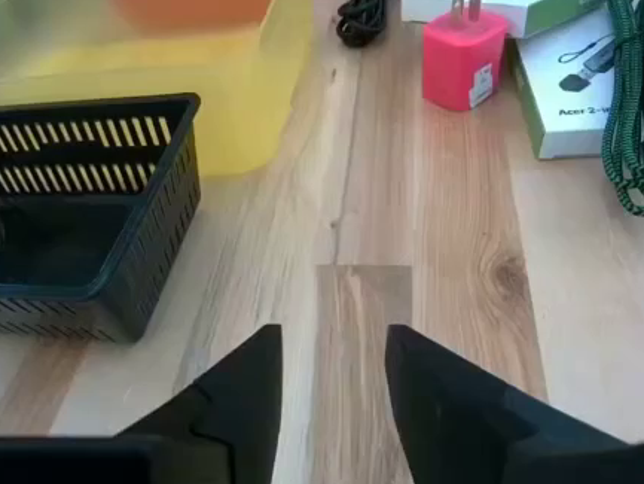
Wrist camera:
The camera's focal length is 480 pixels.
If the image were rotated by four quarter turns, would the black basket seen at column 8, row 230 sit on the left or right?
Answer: left
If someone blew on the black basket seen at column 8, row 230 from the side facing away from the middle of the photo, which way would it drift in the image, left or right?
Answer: right
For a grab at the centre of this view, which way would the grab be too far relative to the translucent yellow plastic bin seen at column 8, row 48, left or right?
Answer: right
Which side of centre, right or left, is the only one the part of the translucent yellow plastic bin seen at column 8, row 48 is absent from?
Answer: right
